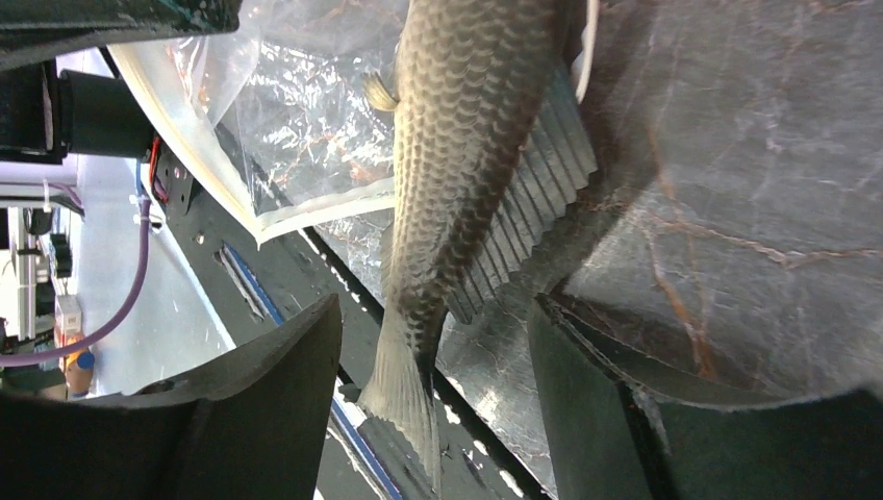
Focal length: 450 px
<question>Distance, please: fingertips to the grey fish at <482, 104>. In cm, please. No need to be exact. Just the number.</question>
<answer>7</answer>
